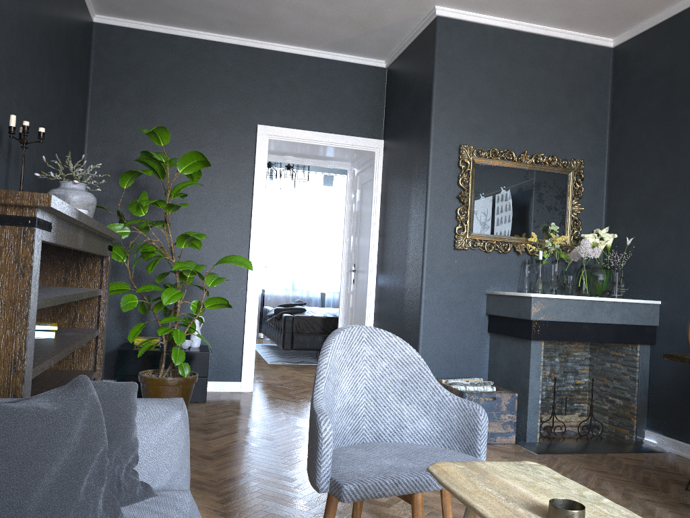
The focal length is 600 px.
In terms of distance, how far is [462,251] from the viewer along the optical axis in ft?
14.4

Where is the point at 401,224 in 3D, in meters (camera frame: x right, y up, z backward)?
(0.46, 0.35, -4.79)

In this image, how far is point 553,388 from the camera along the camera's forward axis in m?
4.51

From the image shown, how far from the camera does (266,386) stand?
17.7 ft

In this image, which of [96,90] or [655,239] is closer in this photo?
[655,239]

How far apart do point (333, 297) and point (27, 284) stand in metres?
8.21

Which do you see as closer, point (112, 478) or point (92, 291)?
point (112, 478)

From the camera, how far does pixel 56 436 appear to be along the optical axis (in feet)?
3.67

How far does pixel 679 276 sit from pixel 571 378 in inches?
43.4

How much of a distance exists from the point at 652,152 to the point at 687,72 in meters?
0.56

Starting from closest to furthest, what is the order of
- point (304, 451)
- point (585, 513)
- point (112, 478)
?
point (585, 513), point (112, 478), point (304, 451)

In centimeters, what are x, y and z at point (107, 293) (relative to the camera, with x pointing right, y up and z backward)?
(-138, -15, -347)

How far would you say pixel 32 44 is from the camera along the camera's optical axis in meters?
3.14

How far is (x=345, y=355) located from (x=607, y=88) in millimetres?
3766

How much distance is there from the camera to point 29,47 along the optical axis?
311cm

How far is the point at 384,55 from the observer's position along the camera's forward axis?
17.4 ft

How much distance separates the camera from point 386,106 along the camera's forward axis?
5387mm

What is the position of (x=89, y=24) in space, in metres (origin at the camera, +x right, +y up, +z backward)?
(-2.00, 1.91, -4.67)

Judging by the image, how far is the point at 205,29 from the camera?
496cm

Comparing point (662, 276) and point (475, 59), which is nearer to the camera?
point (662, 276)

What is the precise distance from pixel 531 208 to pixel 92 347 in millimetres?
3186

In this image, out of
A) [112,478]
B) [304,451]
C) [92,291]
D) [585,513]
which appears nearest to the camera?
[585,513]

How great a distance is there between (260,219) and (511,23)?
2.50 metres
